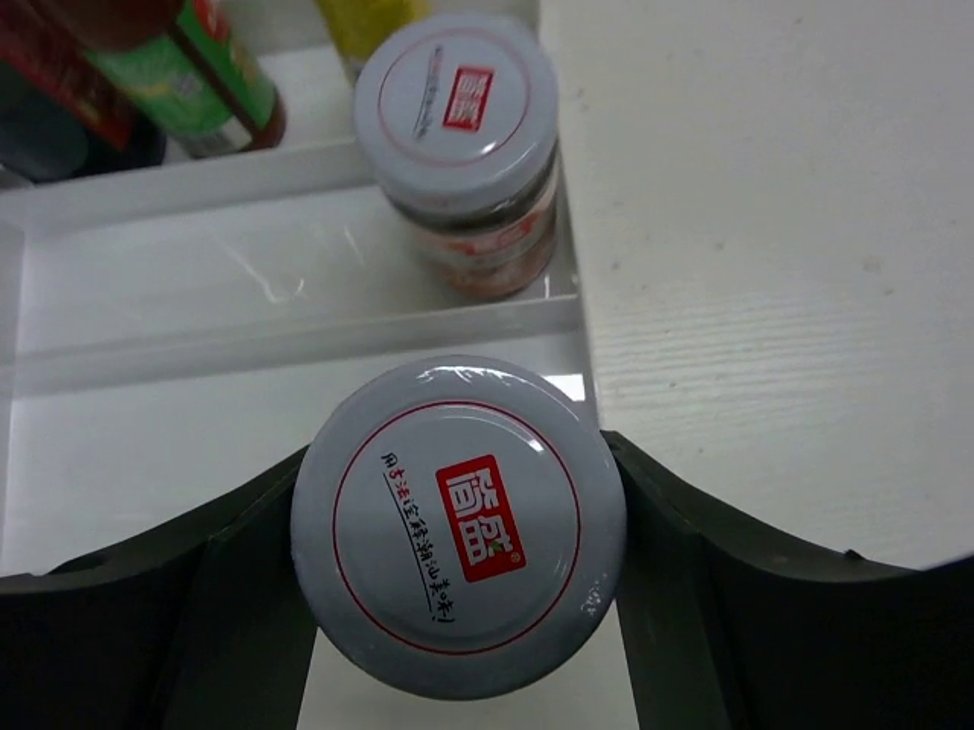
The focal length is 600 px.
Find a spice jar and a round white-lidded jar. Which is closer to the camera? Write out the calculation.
Spice jar: at (458, 92), depth ≈ 17.3 cm
Round white-lidded jar: at (458, 513), depth ≈ 10.3 cm
Comparison: 10.3 < 17.3
Answer: round white-lidded jar
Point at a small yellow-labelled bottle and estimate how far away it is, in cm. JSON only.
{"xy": [359, 23], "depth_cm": 20.9}
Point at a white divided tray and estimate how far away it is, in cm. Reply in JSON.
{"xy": [194, 307], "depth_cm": 27.3}
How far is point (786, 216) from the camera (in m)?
0.255
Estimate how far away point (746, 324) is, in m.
0.247
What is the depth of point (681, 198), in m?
0.261
